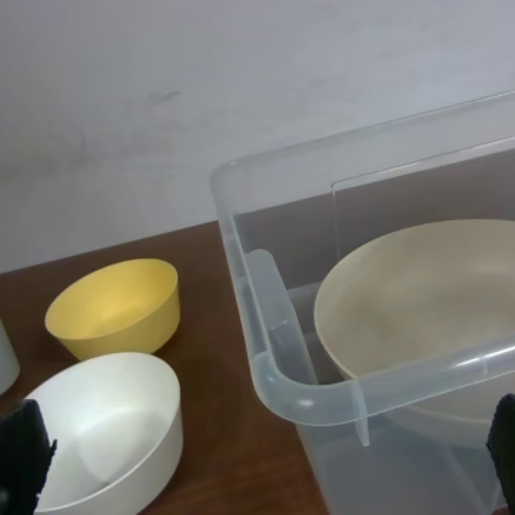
Estimate the straight-line distance from the gripper tips to the yellow bowl at (116, 312). Reply in plain English.
=> 38.3 centimetres, roughly.
Is the white bowl at (109, 401) sitting left or right of the fingertips? Reply in plain English.
=> Left, that's it.
Camera-to-white bowl at (109, 401) range? Reply in plain English.
=> Estimated at 33.9 centimetres.
